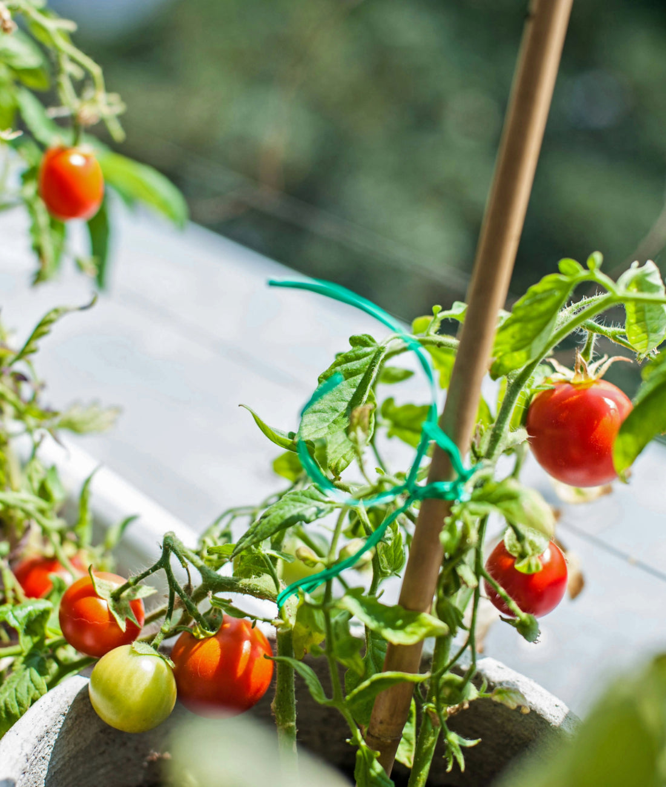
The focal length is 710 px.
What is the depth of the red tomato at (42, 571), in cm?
43.4
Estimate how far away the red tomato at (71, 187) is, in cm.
61.2
